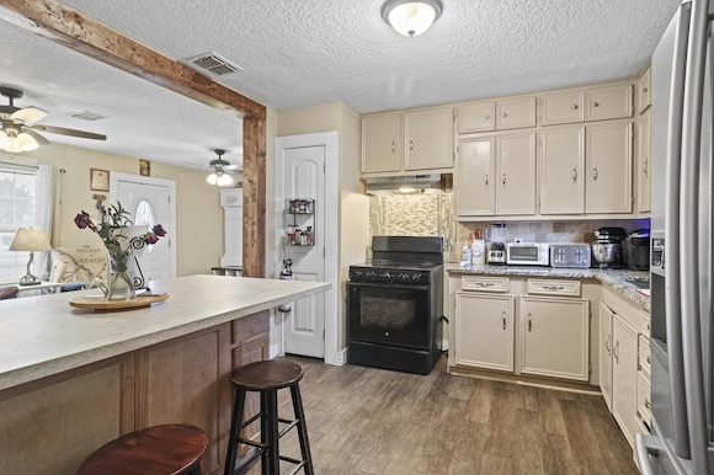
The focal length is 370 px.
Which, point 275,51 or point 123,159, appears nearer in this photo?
point 275,51

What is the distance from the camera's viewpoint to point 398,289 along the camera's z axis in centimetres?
325

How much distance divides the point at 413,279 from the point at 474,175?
1.10 metres

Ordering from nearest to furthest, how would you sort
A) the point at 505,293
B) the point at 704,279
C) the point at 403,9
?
the point at 704,279
the point at 403,9
the point at 505,293

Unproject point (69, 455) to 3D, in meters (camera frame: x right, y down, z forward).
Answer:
(-0.91, 0.69, 1.23)

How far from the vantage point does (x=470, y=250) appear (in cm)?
350

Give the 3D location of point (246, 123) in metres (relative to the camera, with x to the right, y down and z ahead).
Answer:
(-1.05, -1.09, 3.60)

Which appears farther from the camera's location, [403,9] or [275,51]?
[275,51]

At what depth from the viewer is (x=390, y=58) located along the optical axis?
101 inches

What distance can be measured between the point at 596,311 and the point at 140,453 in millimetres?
2852

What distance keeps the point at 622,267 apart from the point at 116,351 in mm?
3440

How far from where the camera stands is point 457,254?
3703 millimetres

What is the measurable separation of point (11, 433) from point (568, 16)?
294 centimetres

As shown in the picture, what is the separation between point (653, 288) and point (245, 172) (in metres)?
3.31

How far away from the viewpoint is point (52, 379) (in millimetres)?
1172

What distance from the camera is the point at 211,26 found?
2218mm

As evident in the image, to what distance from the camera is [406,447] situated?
214 centimetres

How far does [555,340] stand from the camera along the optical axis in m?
2.81

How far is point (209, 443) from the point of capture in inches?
68.3

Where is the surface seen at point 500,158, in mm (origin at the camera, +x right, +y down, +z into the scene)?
(1272, -703, 3229)

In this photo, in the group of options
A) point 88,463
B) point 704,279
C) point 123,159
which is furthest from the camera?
point 123,159

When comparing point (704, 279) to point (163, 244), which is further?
point (163, 244)

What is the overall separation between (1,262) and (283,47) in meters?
4.49
